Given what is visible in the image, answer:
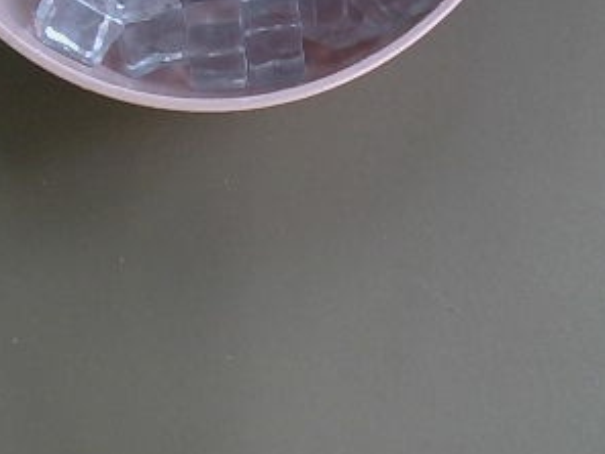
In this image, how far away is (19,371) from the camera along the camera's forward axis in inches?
14.61

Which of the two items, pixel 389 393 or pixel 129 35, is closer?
pixel 129 35

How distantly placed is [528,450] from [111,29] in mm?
222

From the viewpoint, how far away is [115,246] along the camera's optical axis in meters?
0.373

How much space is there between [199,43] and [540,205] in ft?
0.481

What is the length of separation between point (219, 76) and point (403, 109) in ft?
0.280

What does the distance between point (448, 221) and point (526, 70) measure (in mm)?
65

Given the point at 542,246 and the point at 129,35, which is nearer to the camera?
the point at 129,35

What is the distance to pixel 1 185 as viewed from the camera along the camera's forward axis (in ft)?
1.227

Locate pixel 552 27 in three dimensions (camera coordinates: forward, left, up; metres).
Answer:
(0.376, -0.096, 0.076)

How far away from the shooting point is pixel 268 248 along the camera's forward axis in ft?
1.223

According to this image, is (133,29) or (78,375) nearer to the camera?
(133,29)

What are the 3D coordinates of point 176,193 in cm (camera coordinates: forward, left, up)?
(37.4, 5.0, 1.3)

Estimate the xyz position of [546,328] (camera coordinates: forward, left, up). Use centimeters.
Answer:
(37.1, -9.4, -3.9)

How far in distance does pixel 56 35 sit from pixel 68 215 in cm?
9.0

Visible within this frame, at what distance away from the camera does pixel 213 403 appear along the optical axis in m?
0.370

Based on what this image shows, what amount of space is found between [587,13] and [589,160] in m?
0.056

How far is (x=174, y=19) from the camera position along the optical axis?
1.056 feet

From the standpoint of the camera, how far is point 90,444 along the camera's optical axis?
1.213ft

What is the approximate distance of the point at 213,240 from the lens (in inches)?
14.69

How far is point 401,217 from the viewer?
373 millimetres
